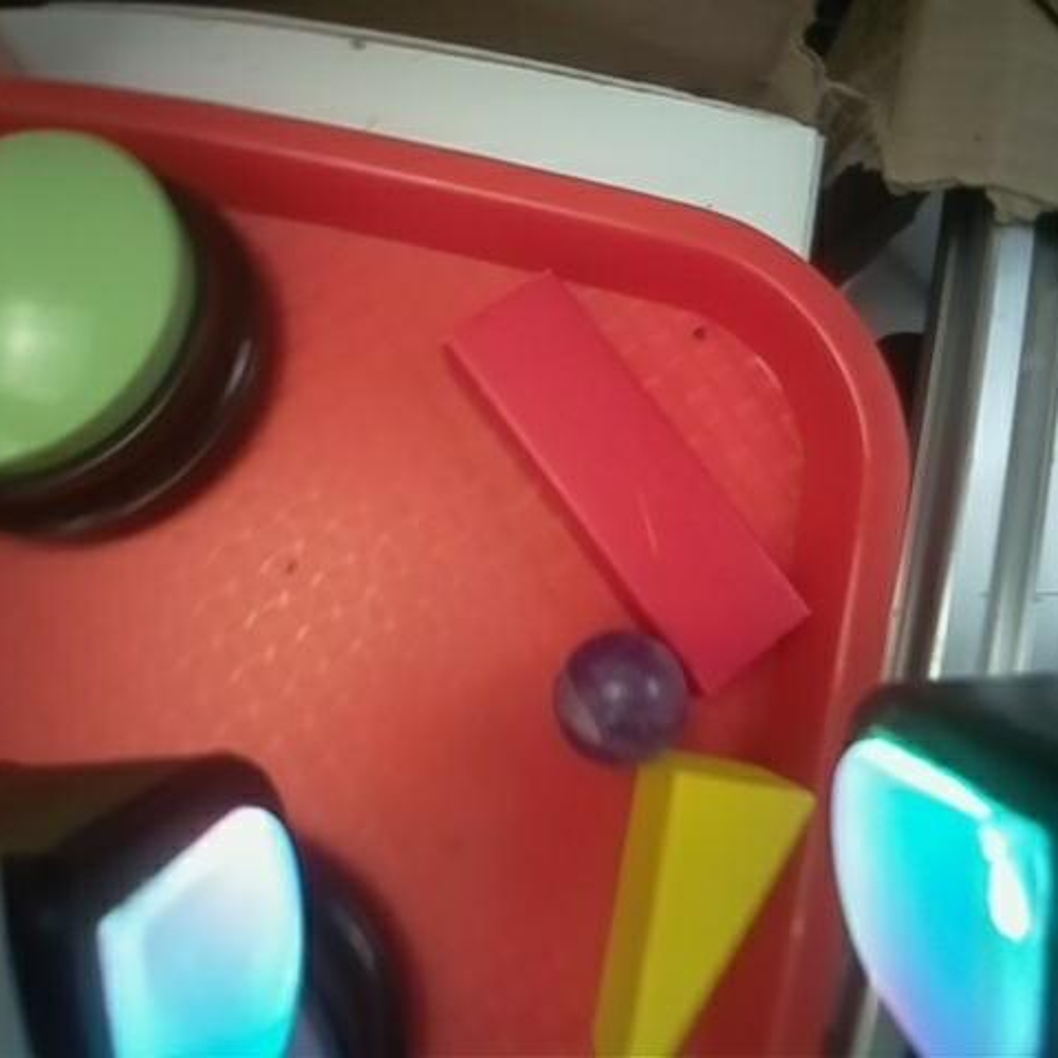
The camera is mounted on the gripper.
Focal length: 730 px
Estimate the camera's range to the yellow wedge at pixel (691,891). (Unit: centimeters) 12.5 cm
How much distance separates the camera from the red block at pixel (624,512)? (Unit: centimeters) 15.0 cm
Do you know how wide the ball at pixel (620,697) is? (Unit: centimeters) 2.6 cm
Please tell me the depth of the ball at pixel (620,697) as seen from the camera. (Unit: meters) 0.135 m
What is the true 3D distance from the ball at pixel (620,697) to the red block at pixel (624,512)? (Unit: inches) 1.5 in
